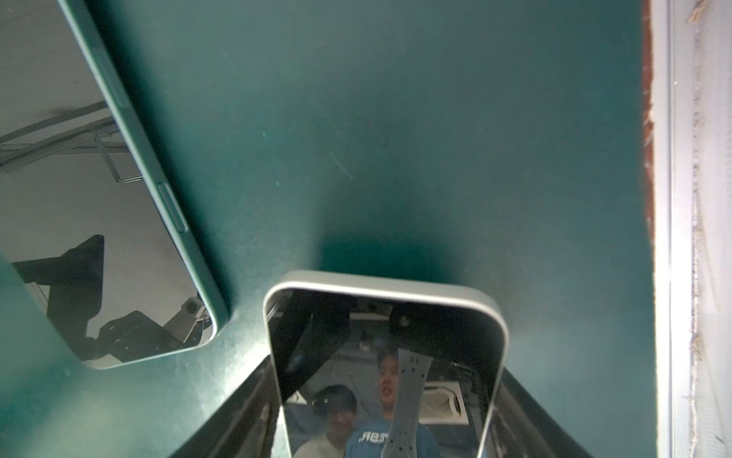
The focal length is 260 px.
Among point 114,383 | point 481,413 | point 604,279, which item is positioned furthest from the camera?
point 114,383

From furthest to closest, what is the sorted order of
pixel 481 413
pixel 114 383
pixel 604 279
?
pixel 114 383 → pixel 604 279 → pixel 481 413

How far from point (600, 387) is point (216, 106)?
178mm

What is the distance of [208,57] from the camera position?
0.085 m

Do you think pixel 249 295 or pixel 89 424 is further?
pixel 89 424

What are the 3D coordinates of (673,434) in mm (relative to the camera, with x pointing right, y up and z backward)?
(124, -85, -108)

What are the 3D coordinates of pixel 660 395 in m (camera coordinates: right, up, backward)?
(0.114, -0.067, -0.104)

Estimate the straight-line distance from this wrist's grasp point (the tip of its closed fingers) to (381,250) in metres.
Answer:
0.040

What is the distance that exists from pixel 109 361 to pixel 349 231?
0.381ft

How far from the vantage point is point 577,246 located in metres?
0.092

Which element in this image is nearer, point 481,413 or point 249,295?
point 481,413

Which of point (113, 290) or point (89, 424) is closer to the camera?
point (113, 290)

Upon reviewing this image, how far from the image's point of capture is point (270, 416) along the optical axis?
0.078 m

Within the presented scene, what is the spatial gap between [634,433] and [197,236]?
7.71 inches

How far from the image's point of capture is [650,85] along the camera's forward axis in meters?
0.080

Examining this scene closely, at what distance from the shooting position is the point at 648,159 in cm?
8.5

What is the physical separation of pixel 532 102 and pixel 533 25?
0.067 ft

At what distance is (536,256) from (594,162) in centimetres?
3.5

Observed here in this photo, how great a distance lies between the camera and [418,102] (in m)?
0.084

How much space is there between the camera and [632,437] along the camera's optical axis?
109 mm

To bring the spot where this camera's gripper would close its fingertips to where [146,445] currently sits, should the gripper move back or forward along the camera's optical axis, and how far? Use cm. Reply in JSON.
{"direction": "forward", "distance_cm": 3.3}

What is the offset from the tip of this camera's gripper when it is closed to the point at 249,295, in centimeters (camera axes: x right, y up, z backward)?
(-5.2, 2.2, -1.0)

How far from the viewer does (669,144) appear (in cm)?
8.4

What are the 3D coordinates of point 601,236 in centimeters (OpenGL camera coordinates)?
(7.8, -0.5, -9.1)

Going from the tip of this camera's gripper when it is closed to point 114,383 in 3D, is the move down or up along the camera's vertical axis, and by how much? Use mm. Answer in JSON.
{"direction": "down", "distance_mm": 21}

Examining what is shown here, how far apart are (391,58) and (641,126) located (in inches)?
3.26

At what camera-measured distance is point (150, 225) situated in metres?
0.091
